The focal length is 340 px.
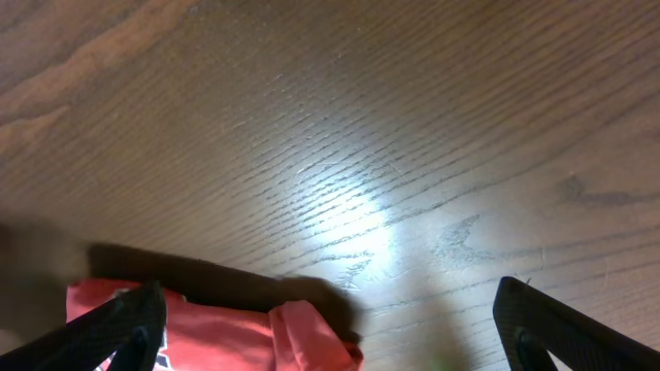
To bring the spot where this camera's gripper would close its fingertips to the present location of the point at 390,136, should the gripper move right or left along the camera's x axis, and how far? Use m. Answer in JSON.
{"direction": "right", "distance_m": 0.037}

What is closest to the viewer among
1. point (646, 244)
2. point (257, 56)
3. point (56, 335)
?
point (56, 335)

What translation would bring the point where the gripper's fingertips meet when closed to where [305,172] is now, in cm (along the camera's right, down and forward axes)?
(-1.3, -4.2, 11.2)

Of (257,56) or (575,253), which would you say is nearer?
(257,56)

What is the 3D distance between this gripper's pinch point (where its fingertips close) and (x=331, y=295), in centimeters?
16.0

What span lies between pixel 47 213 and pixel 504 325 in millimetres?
290

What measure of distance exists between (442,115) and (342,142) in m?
0.06

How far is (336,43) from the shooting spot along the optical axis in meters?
0.17

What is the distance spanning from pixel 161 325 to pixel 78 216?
194 mm

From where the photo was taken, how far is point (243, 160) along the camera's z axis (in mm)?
207

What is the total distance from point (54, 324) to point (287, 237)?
9.28 inches

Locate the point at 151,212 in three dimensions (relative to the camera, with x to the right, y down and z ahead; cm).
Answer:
(-12.1, 2.0, 23.0)

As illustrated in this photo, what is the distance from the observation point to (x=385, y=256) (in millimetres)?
229

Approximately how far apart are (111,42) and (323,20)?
118 mm

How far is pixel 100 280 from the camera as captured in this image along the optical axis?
248mm

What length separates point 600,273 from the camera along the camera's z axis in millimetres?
220

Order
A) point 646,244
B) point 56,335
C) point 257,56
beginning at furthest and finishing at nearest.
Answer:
point 646,244 → point 257,56 → point 56,335

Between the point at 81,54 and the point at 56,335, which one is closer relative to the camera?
the point at 56,335

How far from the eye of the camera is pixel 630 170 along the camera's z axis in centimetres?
18.9

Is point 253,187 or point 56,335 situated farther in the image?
point 253,187

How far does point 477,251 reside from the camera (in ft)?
0.72

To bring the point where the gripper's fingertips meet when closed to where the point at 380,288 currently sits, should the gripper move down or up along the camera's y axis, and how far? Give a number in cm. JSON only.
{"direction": "down", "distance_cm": 4.0}

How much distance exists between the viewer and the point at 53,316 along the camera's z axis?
285 millimetres

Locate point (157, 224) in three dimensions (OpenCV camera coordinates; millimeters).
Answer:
(-119, 28, 233)

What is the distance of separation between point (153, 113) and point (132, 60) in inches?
1.21

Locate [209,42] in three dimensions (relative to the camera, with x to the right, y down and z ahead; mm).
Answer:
(-63, -76, 179)

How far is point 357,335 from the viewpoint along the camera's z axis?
0.26 metres
